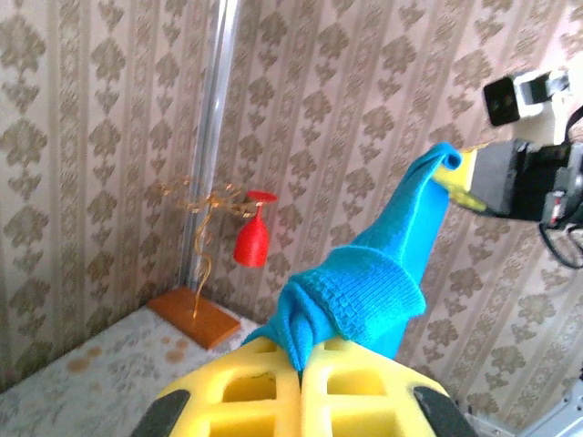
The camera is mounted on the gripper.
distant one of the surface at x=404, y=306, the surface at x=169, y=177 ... the surface at x=169, y=177
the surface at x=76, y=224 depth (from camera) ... 26in
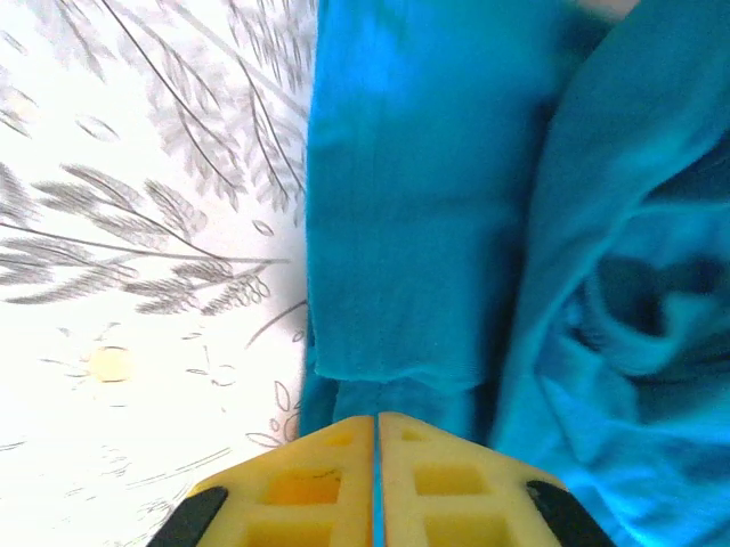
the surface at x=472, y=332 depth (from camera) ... 5in
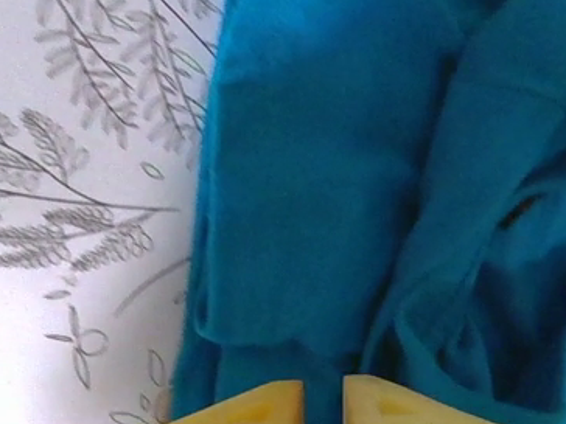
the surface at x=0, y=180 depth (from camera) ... 5in
